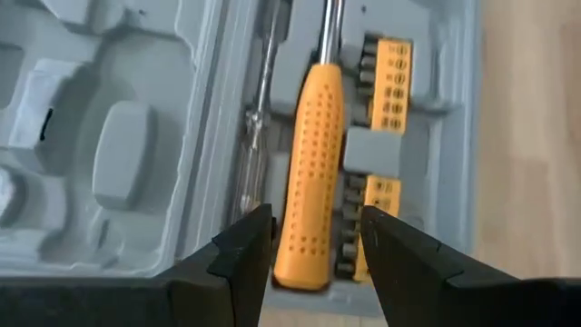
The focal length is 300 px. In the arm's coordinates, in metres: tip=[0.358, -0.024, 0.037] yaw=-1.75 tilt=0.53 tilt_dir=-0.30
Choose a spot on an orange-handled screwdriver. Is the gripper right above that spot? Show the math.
Orange-handled screwdriver: pixel (309, 173)
Going straight down, the gripper lands at: (311, 218)
Offset right in the image ≈ -0.001 m
Offset up in the image ≈ 0.021 m
Image right, in the arm's axes = (cos(yaw), sin(yaw)) = (cos(-1.75), sin(-1.75)) = (-0.178, -0.984)
Image up, in the arm's axes = (-sin(yaw), cos(yaw)) = (0.984, -0.178)
Move = offset right · image right + offset up · image up = -0.001 · (-0.178, -0.984) + 0.021 · (0.984, -0.178) = (0.021, -0.003) m
Goal = tip + move = (0.358, -0.024) + (0.021, -0.003) = (0.379, -0.027) m
Distance to move = √(0.021² + (-0.003)²) = 0.021 m
Lined up (within 0.02 m)? 0.021 ≥ 0.02, so no
